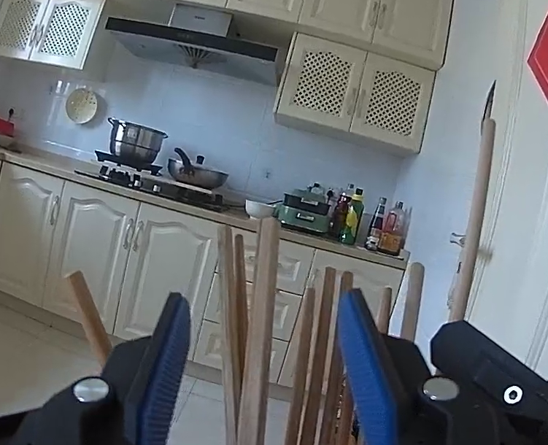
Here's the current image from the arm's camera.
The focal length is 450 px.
depth reading for point (103, 4) = 2.18 m
depth reading for point (408, 169) = 2.33 m
depth reading for point (251, 152) = 2.44 m
